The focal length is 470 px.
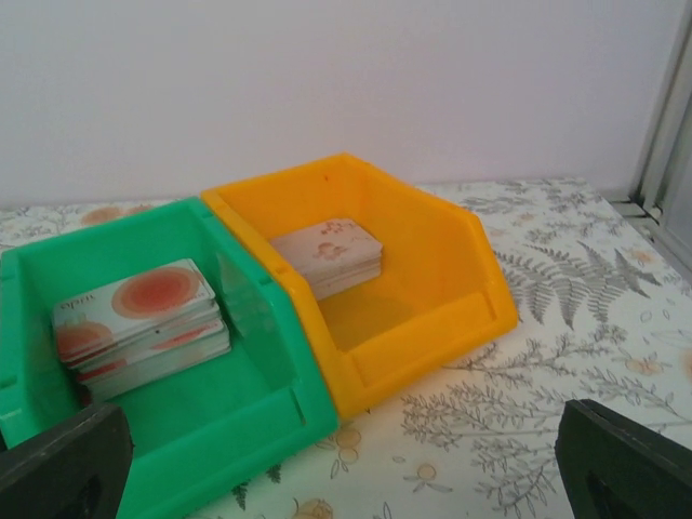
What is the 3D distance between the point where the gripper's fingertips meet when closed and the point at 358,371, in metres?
0.126

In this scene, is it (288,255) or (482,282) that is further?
(288,255)

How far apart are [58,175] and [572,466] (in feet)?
1.816

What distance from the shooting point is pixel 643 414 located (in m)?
0.240

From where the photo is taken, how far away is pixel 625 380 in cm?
25.9

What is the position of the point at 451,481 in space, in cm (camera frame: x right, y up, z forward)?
(4.9, -10.4, 21.6)

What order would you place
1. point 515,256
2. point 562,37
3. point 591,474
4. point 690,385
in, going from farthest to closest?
point 562,37, point 515,256, point 690,385, point 591,474

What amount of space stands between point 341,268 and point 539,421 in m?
0.156

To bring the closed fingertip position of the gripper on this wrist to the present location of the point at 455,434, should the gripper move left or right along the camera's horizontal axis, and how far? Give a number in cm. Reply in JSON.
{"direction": "right", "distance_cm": 5.6}

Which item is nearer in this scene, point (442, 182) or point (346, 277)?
point (346, 277)

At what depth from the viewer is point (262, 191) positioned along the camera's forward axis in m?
0.330

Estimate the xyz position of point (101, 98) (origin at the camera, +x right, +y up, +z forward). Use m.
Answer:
(-0.240, 0.157, 0.447)

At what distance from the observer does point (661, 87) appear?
428 millimetres

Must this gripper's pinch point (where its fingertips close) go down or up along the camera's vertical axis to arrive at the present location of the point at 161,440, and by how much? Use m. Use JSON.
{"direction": "down", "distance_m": 0.061}

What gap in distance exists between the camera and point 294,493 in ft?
0.706

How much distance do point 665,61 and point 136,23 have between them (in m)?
0.472

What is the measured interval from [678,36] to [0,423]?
0.537m

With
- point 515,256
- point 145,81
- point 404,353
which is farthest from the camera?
point 145,81

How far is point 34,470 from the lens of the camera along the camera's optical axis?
6.9 centimetres

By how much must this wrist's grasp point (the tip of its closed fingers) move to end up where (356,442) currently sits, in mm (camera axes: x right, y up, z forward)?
(5, -59, 141)

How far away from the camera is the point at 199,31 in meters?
0.412

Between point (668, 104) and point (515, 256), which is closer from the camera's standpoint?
point (515, 256)

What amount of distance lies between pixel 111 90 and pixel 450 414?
42.2 centimetres

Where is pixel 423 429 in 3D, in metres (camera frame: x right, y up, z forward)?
(0.040, -0.088, 0.240)

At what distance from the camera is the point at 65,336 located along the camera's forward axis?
0.835 feet

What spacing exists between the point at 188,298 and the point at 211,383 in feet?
0.171

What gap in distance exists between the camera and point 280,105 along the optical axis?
44.7cm
